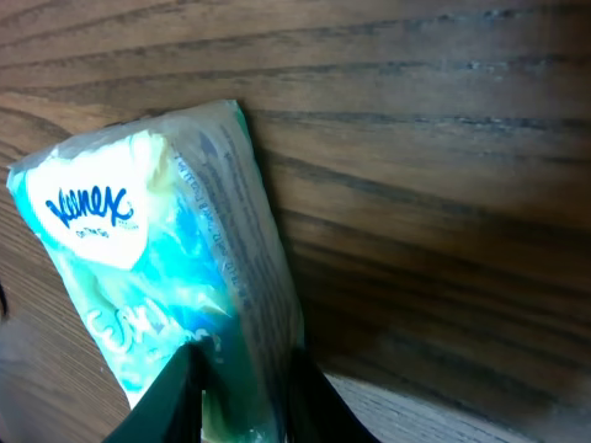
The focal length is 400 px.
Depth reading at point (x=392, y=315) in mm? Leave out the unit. 84
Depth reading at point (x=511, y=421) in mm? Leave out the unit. 81
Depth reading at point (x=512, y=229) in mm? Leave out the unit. 67
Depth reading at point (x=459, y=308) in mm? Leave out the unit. 76
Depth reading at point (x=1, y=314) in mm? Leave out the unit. 205
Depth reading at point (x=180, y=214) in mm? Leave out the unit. 66
